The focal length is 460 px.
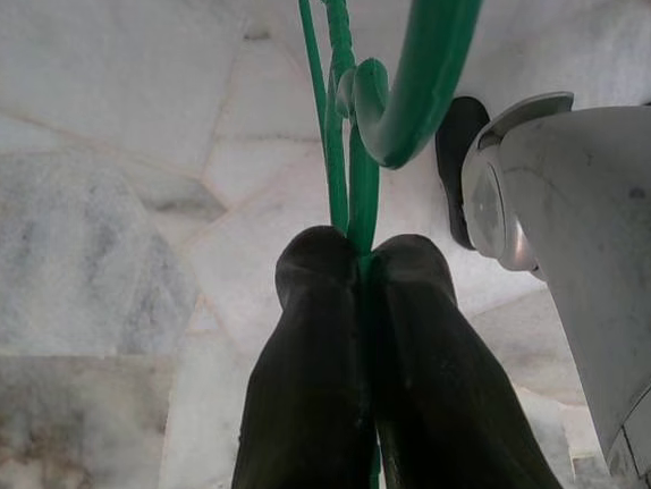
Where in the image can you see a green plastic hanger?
[349,146]

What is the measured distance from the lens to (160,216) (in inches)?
25.46

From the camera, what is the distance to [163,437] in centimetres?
75.4

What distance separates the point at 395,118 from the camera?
0.239 feet

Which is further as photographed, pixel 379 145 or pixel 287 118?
pixel 287 118

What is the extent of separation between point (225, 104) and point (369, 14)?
210 millimetres

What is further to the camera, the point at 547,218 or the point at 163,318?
the point at 163,318

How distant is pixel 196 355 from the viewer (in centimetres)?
70.7

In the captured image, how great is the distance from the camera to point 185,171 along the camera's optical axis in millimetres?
625

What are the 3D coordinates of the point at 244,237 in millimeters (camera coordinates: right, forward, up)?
(-114, 646, 9)

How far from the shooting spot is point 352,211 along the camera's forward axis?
0.329ft

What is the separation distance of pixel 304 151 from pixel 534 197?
0.424 metres

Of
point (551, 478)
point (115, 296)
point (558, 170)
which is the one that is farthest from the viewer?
point (115, 296)

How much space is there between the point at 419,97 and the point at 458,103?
536 millimetres

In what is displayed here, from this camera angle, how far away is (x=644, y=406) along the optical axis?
4.78 inches

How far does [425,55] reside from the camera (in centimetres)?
6.7

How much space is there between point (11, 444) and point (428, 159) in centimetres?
82.8

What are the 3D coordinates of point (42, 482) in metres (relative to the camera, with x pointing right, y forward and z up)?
(-0.494, 0.800, -0.416)
